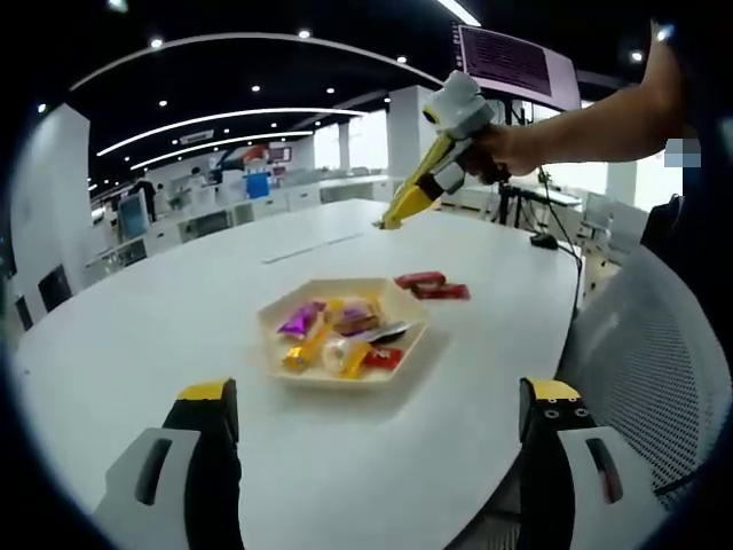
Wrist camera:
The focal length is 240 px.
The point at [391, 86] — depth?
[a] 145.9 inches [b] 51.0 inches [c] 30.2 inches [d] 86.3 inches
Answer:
[a] 145.9 inches
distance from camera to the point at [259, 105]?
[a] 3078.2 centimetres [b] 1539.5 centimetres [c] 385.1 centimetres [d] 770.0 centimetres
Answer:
[c] 385.1 centimetres
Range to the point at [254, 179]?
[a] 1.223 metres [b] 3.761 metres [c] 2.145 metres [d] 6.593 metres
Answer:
[c] 2.145 metres
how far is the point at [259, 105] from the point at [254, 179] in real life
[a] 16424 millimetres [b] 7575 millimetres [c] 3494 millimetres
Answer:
[c] 3494 millimetres
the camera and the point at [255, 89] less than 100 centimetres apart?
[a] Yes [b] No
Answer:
[b] No
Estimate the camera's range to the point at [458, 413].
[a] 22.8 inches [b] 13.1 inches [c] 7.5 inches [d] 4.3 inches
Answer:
[c] 7.5 inches
